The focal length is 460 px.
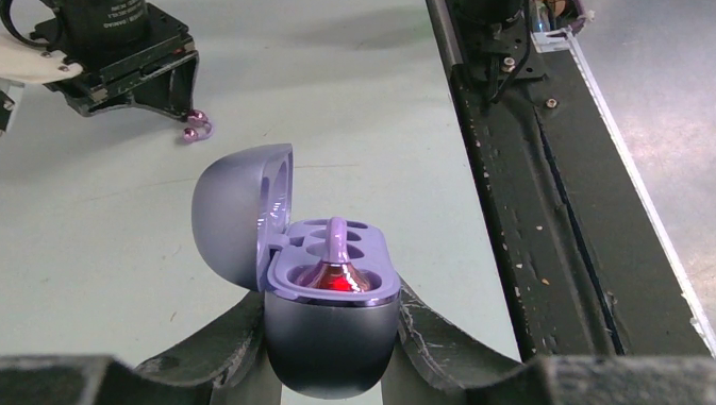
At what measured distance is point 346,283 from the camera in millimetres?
91

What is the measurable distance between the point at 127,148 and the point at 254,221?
0.357 m

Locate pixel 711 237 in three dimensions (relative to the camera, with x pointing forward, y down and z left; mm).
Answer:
(360, 27, -272)

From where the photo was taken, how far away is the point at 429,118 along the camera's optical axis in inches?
16.65

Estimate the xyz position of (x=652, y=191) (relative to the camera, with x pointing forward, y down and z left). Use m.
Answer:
(0.381, -0.008, -0.240)

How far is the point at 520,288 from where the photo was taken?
33.7cm

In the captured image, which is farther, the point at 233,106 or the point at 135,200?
the point at 233,106

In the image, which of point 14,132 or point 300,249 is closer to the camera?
point 300,249

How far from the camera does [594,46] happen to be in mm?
471

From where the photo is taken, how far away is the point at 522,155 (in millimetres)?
397

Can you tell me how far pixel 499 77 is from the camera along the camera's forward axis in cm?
43.4

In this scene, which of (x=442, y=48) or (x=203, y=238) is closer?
(x=203, y=238)

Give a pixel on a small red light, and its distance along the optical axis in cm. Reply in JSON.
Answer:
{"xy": [340, 282], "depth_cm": 9.1}

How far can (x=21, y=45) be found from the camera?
28.0 cm

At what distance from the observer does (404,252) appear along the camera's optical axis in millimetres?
352

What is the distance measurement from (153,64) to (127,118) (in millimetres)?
111

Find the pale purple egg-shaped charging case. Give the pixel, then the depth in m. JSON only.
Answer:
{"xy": [327, 326], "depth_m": 0.085}

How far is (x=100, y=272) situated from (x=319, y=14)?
1.104 ft

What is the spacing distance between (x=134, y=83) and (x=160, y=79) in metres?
0.032
